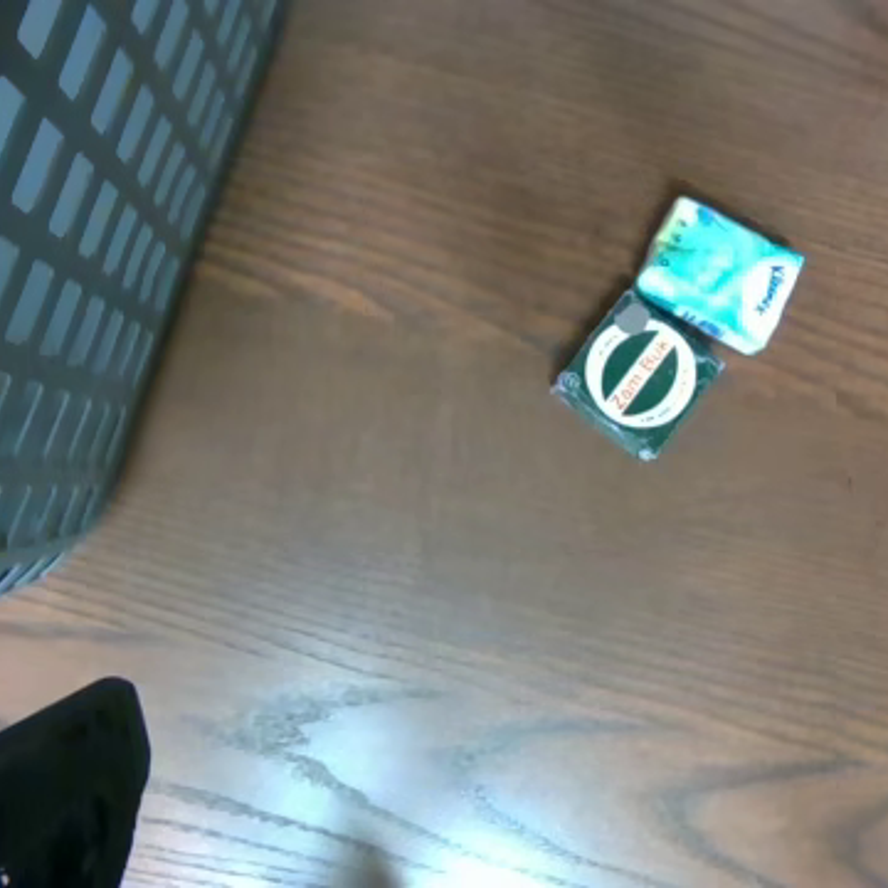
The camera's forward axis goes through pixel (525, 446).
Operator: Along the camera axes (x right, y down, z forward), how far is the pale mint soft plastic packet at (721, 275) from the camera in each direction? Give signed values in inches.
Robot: (3.8, -3.3, 15.8)
